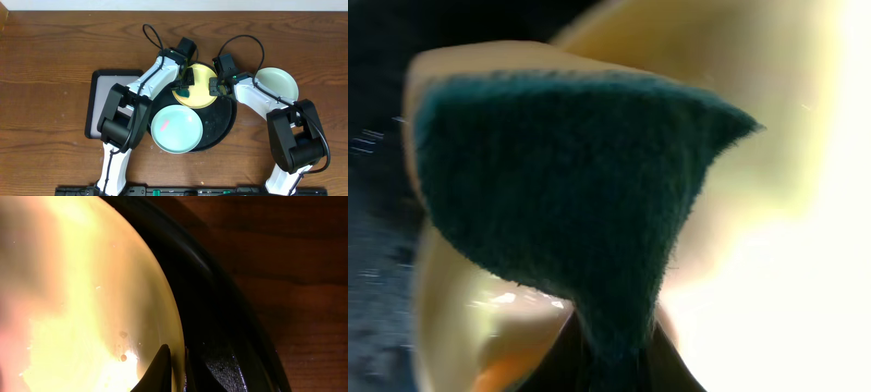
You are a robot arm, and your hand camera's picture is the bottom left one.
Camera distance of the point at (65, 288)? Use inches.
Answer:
4.1 inches
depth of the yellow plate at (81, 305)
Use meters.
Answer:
0.105 meters
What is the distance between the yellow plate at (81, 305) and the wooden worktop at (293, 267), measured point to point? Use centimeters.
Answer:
12.6 centimeters
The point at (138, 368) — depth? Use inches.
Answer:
4.1 inches
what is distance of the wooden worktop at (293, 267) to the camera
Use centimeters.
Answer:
10.0 centimeters
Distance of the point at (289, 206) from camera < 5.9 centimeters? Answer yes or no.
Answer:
no
